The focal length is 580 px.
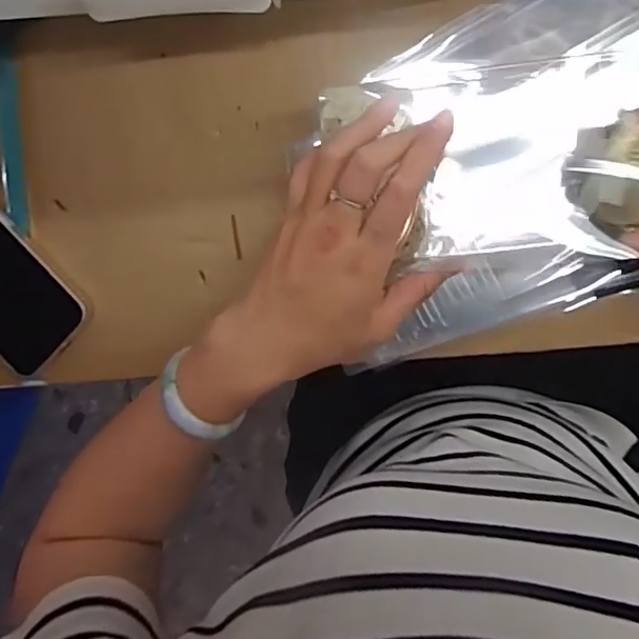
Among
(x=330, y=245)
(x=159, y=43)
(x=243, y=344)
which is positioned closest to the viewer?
(x=330, y=245)

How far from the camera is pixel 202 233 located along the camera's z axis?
405 millimetres

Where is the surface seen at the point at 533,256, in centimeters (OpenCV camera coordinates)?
(13.6, -4.2, 36.3)

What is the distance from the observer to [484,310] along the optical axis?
0.381 meters

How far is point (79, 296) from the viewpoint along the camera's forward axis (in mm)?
421

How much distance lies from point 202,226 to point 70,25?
17.1 cm

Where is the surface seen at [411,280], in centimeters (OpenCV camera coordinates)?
(5.3, -2.5, 33.4)

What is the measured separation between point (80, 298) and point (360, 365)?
0.659 feet

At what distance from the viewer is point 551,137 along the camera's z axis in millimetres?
328

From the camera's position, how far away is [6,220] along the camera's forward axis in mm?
421

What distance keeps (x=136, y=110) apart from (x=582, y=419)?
16.47 inches

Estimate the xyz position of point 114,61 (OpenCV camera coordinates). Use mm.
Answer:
(-144, -182, 388)

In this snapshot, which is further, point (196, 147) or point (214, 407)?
point (196, 147)

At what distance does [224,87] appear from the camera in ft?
1.267

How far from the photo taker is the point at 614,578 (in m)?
0.277

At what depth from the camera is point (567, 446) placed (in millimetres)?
420

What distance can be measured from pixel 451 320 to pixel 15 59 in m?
0.360

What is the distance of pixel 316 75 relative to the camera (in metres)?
0.374

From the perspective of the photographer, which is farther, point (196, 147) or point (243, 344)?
point (196, 147)

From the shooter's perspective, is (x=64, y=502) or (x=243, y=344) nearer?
(x=243, y=344)

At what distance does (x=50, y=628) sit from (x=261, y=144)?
0.287 metres

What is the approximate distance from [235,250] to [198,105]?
0.344 ft

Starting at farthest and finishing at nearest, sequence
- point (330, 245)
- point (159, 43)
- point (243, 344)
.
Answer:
point (159, 43) > point (243, 344) > point (330, 245)
